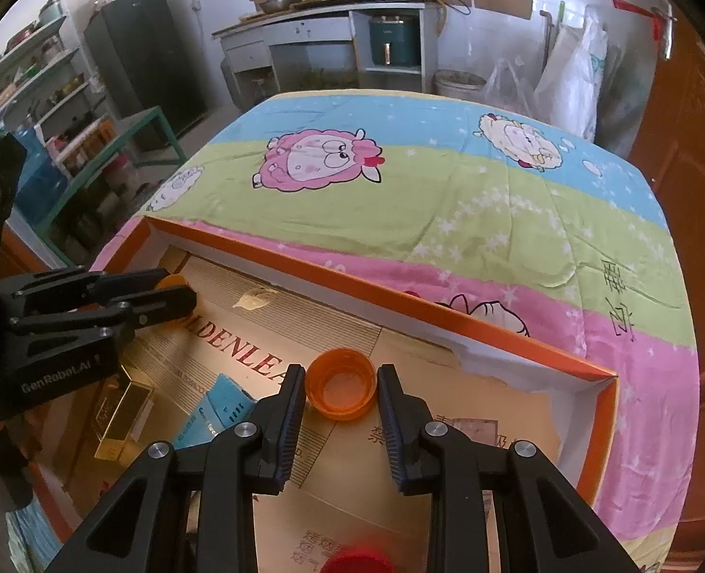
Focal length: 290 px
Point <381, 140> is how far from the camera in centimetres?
about 24.5 cm
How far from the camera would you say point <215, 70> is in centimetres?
about 178.8 cm
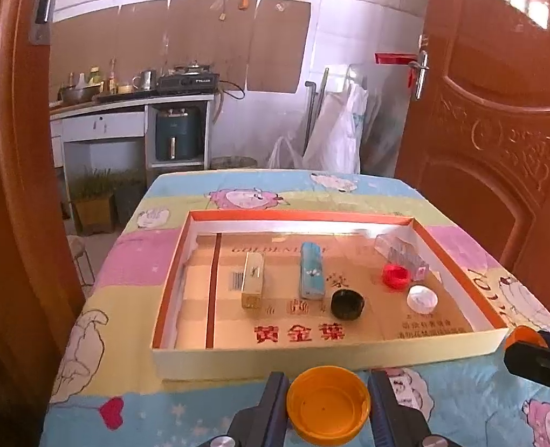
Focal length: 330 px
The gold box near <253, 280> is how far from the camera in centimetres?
about 29.4 cm
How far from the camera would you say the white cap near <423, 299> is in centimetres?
about 29.4 cm
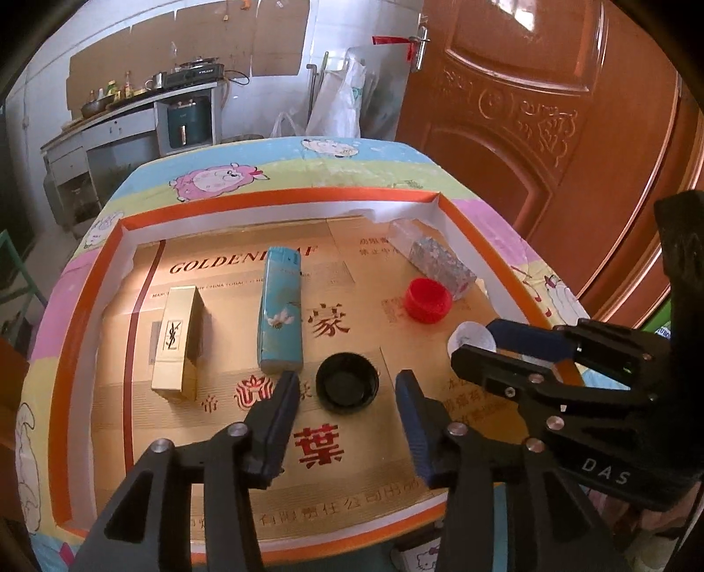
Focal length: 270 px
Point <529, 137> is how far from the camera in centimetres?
about 40.9 cm
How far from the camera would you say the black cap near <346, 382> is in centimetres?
about 12.9 cm
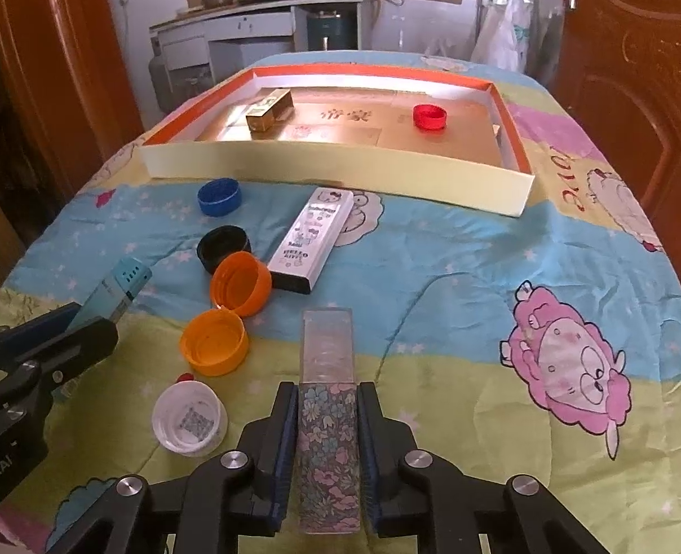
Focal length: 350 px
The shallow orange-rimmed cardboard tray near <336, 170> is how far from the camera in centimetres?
about 22.4 cm
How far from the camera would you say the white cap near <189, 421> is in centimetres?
about 12.7 cm
